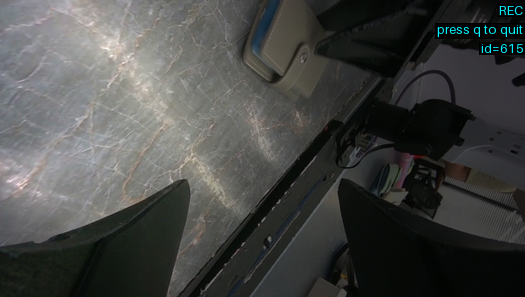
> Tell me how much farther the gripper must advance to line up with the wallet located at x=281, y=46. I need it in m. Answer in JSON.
{"result_m": 0.139}
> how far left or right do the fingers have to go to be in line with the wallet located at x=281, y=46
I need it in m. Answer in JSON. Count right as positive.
{"right_m": 0.015}
